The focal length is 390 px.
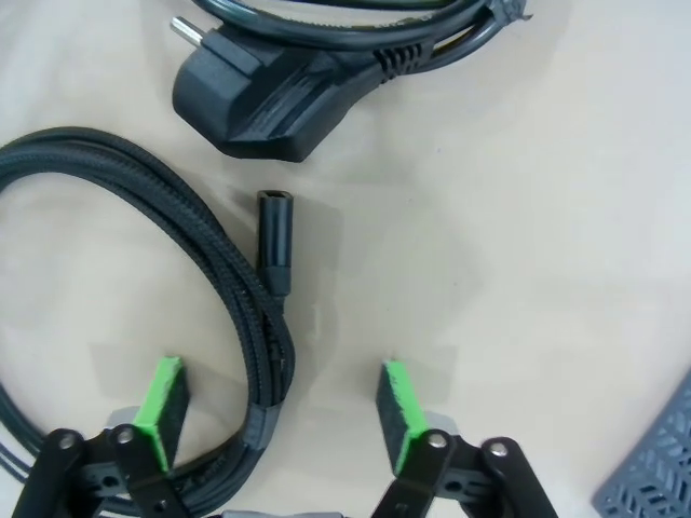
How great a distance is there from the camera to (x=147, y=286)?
0.127 metres

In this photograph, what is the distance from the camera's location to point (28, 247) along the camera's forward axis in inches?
4.54

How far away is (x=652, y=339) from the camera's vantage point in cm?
17.6

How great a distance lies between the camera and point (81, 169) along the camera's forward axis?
0.348 ft

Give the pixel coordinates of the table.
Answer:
[517, 215]

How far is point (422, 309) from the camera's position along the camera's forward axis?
0.476 ft

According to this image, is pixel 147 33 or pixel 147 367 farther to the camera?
pixel 147 367

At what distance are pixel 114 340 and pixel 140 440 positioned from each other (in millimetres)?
59

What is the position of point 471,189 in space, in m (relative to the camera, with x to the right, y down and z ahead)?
(0.045, -0.028, 0.134)

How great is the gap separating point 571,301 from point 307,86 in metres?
0.143

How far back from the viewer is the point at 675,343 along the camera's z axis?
183 millimetres

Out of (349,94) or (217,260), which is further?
(217,260)

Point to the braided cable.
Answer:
(254, 336)

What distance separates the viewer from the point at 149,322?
13.1cm

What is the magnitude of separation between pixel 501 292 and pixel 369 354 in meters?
0.058

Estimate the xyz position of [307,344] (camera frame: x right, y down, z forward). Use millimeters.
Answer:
(-14, 28, 142)

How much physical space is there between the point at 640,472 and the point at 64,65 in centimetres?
38.5

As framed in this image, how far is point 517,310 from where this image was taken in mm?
152

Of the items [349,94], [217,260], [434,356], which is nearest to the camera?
[349,94]
